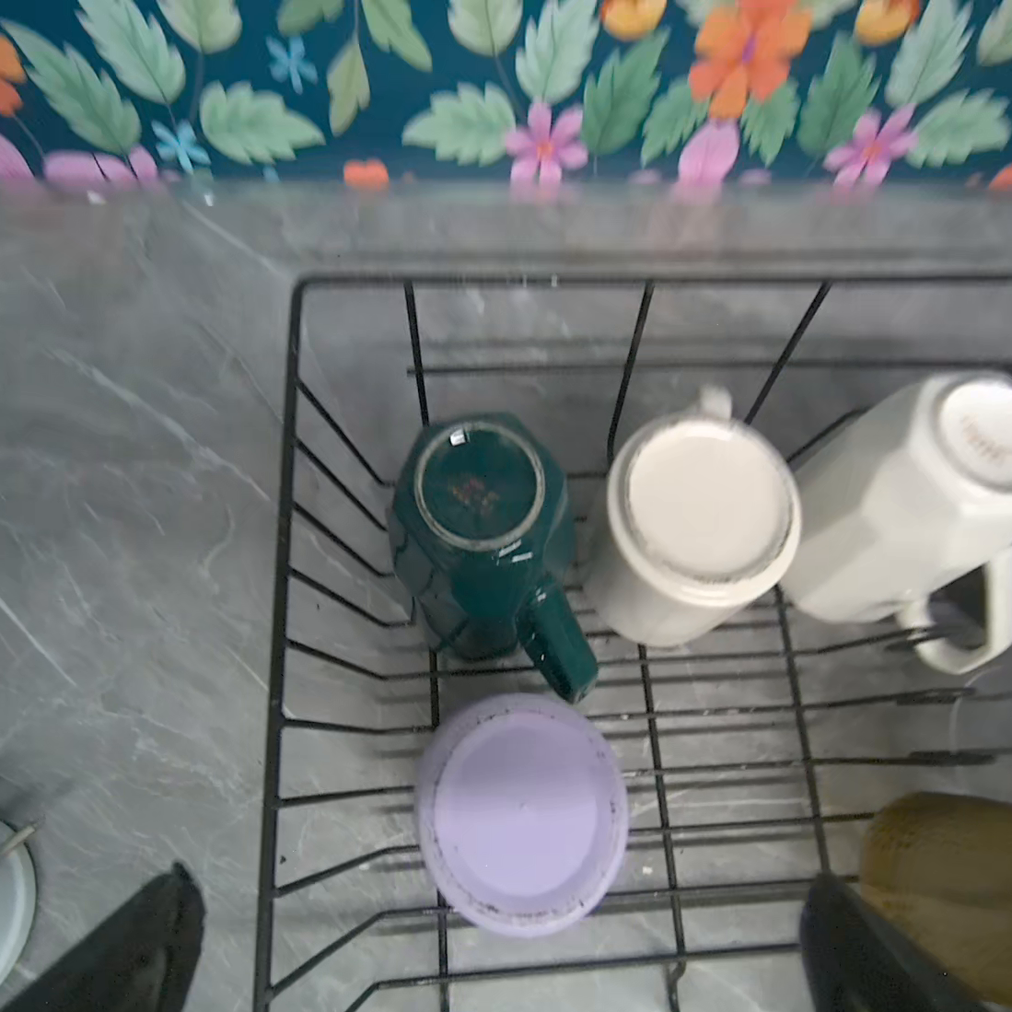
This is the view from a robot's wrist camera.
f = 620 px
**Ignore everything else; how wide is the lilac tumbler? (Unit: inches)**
It's about 2.3 in across.

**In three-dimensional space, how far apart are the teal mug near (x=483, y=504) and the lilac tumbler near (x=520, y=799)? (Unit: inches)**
About 3.7 in, straight-line.

